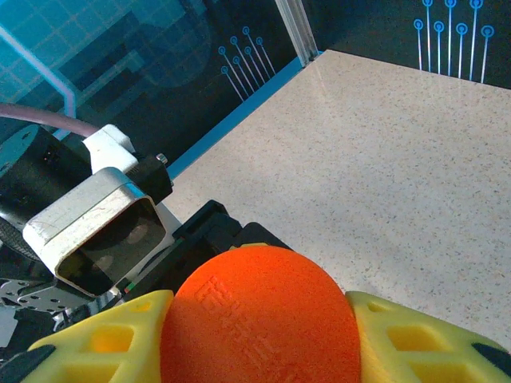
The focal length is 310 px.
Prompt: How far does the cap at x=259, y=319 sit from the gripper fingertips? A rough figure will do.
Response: 0.02 m from the fingertips.

